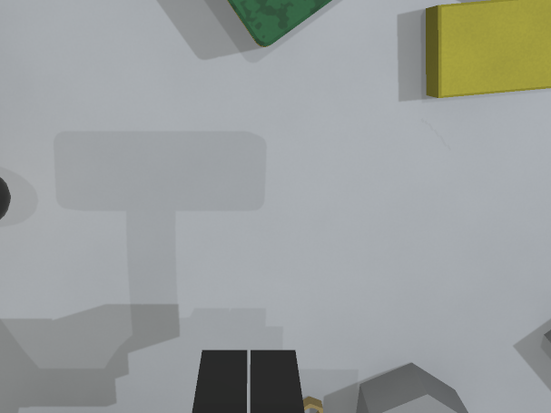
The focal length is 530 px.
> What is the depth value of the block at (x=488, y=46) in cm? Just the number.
16.4
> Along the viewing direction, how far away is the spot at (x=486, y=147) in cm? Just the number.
18.7
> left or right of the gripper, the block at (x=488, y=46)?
right
